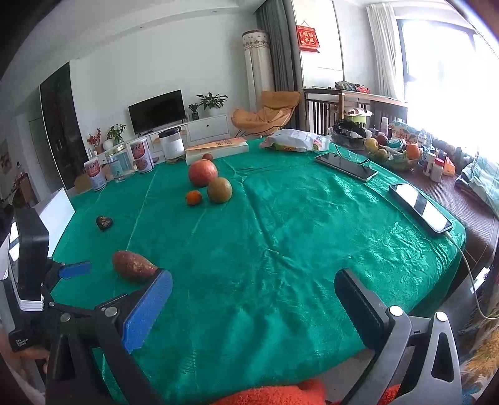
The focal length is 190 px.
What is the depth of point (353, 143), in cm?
71.4
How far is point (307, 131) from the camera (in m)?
2.30
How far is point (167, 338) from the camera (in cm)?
15.9
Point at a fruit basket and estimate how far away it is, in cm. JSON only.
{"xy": [390, 153], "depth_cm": 56.3}
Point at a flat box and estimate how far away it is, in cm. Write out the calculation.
Pixel: (217, 148)
Edge pixels: (185, 157), (247, 143)
Span in the image = sqrt((247 - 185)^2 + (157 - 143)^2) = 64 px
True span: about 20.3 cm
Depth = focal length * true span / span in the image = 190 * 20.3 / 64 = 60.3 cm
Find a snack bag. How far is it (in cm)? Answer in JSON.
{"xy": [295, 140], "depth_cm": 53.1}
